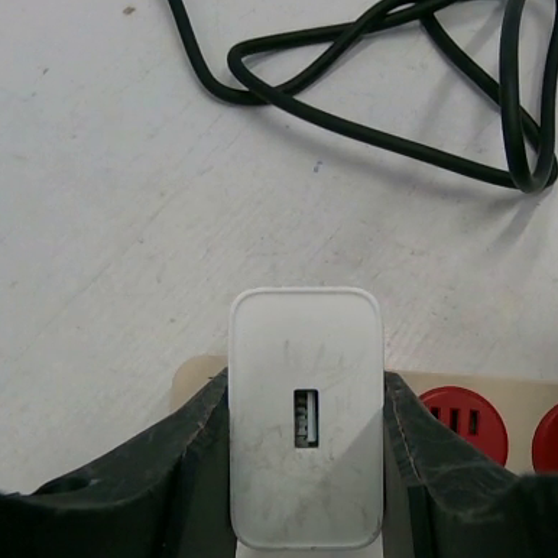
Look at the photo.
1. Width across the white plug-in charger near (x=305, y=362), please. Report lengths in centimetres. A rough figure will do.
3cm.
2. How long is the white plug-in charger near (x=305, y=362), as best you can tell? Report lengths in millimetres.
52mm.
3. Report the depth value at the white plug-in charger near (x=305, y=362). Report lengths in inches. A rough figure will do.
5in.
